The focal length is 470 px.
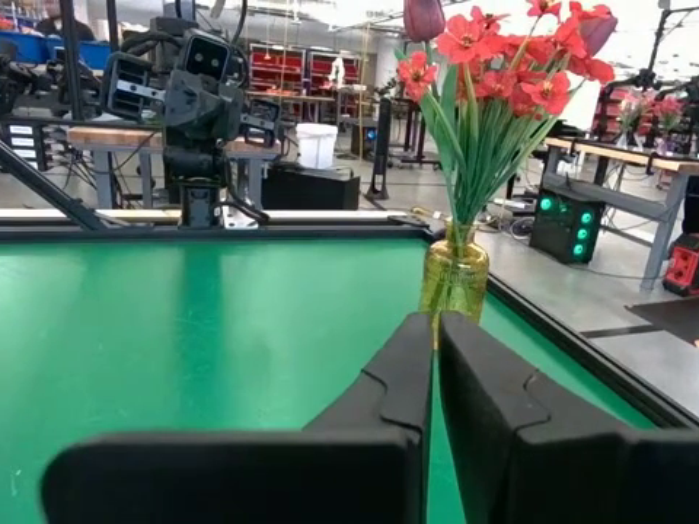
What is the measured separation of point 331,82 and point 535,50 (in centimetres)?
505.8

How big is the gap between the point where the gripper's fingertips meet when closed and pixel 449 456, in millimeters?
263

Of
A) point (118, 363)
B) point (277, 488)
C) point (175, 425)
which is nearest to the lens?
point (277, 488)

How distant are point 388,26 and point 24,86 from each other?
3831 millimetres

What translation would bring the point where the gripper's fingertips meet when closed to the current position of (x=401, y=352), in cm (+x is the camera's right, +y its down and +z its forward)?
(-0.9, -0.1, -2.7)

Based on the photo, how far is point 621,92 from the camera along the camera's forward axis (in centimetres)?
344.9

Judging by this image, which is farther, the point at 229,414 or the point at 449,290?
the point at 449,290

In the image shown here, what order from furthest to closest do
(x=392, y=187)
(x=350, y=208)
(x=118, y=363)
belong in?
(x=392, y=187) → (x=350, y=208) → (x=118, y=363)

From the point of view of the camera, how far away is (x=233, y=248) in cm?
71.0

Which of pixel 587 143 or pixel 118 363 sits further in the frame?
pixel 587 143

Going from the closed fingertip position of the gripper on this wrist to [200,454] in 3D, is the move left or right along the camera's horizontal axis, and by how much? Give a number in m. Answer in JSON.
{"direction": "left", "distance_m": 0.029}

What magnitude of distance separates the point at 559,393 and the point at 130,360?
424 mm

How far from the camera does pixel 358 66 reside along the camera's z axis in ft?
16.588

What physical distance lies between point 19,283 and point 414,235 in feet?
1.821

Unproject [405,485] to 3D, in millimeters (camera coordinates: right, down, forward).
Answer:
(4, 16, 34)

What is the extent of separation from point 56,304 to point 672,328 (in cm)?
281.5

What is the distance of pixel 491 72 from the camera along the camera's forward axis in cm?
33.4

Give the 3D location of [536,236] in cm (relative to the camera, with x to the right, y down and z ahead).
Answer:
(144.6, -19.8, 353.0)

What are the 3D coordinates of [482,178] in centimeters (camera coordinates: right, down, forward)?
(11.6, -7.3, 40.0)

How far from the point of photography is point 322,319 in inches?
20.33

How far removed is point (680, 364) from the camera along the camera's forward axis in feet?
6.836

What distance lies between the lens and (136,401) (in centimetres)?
37.3

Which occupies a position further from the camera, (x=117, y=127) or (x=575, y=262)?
(x=575, y=262)

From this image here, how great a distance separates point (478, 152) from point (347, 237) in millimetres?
419

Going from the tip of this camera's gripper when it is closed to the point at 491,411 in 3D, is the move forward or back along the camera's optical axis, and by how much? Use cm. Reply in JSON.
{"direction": "back", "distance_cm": 4.1}

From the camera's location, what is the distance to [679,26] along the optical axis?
326.1 centimetres

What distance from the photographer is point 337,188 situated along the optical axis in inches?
105.66
